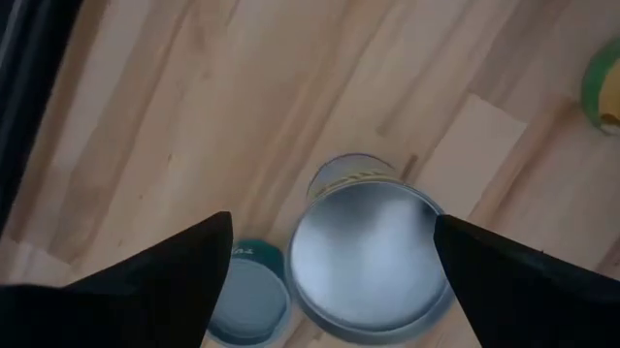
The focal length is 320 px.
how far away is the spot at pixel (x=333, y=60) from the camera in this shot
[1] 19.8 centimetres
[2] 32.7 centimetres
1

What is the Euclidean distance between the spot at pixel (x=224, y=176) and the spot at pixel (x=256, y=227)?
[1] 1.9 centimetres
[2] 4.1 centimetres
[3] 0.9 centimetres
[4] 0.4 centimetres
2

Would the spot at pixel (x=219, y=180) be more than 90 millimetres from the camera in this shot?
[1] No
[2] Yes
2

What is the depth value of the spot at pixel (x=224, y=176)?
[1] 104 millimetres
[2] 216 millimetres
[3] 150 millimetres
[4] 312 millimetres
2

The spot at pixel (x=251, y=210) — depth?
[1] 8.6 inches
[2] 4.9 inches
1

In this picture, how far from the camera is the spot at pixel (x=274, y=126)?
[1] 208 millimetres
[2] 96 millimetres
1

